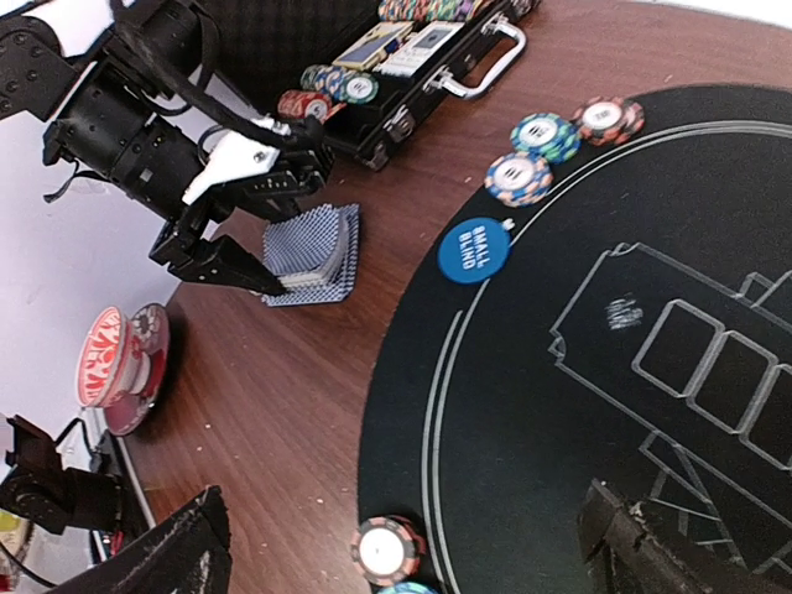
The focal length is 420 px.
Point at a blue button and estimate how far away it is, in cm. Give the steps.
Pixel: (474, 250)
Endpoints: (439, 251), (509, 251)
Size in the image = 509 - 439 = 70 px
Real size ≈ 4.8 cm
Depth = focal length · real size / size in the image = 420 · 4.8 / 70 = 28.8 cm
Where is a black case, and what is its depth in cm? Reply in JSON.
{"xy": [262, 64], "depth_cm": 44.3}
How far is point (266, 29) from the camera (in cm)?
42.3
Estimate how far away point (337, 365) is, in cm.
28.9
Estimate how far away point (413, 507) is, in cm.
21.6
